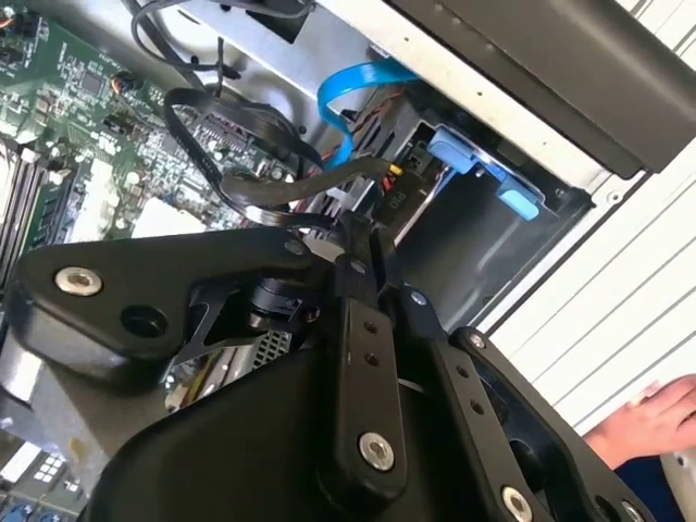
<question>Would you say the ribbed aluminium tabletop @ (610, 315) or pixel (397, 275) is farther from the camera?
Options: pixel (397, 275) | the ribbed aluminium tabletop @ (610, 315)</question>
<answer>the ribbed aluminium tabletop @ (610, 315)</answer>
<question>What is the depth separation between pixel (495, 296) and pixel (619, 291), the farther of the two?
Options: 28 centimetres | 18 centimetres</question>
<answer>18 centimetres</answer>
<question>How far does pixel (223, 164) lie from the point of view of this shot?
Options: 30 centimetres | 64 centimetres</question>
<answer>30 centimetres</answer>
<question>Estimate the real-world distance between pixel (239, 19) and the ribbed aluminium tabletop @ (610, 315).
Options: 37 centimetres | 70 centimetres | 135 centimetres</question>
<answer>37 centimetres</answer>
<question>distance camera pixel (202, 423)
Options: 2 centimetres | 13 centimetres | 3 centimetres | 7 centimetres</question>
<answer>7 centimetres</answer>
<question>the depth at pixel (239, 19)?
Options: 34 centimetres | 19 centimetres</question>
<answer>19 centimetres</answer>
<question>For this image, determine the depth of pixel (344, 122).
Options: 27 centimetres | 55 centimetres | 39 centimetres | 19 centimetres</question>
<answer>19 centimetres</answer>
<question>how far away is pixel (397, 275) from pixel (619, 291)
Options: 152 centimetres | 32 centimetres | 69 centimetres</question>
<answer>32 centimetres</answer>
